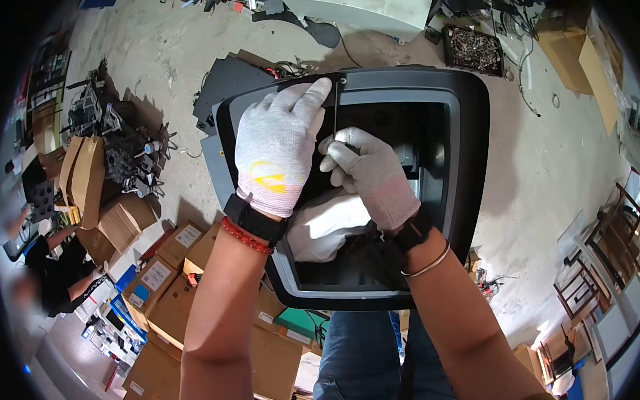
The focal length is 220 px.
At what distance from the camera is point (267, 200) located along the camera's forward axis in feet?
0.65

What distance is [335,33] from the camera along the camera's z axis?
25.24 inches

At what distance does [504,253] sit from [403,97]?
1211mm

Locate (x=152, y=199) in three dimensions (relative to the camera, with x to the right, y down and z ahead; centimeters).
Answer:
(-109.0, -2.7, 113.5)

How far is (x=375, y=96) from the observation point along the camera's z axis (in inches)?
9.00

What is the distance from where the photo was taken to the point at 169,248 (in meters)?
0.94

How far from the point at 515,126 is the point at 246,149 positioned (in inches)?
39.38

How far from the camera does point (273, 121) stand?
173mm

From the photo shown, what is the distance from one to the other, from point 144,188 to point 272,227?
4.090 ft

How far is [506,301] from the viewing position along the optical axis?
1.00 meters

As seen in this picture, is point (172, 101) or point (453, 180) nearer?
point (453, 180)

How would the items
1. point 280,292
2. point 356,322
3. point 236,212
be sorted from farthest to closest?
point 356,322, point 280,292, point 236,212

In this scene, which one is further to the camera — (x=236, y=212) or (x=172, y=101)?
(x=172, y=101)

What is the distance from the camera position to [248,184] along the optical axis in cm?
19.7

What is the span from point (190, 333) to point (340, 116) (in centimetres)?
46.3

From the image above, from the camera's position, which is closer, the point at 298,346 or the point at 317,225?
the point at 317,225

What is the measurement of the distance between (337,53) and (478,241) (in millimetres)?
1076

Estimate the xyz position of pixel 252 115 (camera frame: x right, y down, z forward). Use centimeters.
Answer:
(-6.2, -7.8, 18.7)

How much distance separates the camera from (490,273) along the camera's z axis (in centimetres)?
98.2

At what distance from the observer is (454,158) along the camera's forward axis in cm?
23.9

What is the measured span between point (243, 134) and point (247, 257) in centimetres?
11.6

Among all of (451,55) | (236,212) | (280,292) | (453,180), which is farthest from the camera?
(451,55)

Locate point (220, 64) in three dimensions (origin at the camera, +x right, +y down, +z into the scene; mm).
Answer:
(-395, -544, 686)
